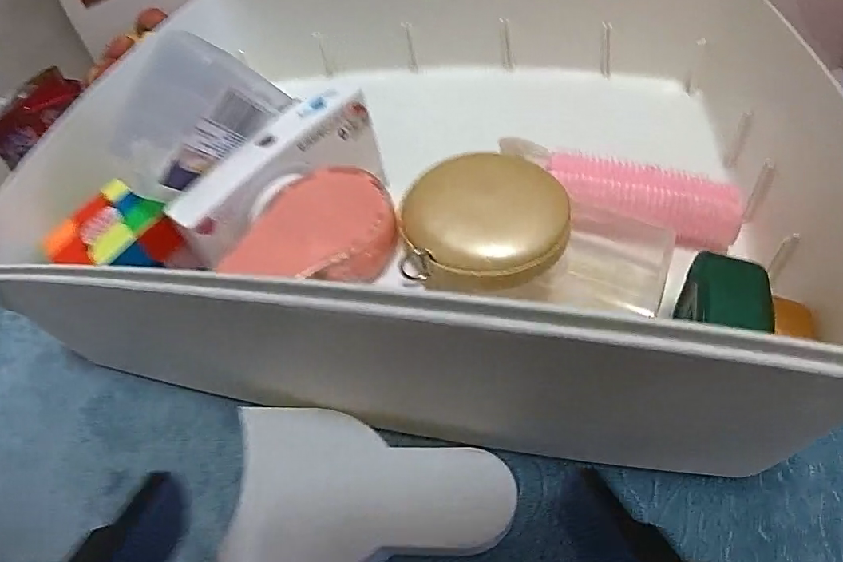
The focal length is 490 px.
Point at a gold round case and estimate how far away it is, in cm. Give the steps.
Position in the image: (485, 219)
Opposite edges: (398, 219), (571, 219)
Apparent span = 571 − 398 = 173 px
Physical span ≈ 5.2 cm
Distance = focal length × physical span / apparent span = 490 × 5.2 / 173 = 14.7 cm
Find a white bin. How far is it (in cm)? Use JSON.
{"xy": [449, 349], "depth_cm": 8.9}
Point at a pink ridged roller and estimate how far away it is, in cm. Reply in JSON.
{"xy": [647, 195], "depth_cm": 15.8}
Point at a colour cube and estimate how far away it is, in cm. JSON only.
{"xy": [109, 232], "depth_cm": 16.8}
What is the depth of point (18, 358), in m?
0.226
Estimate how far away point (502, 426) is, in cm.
12.0
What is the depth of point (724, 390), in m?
0.073
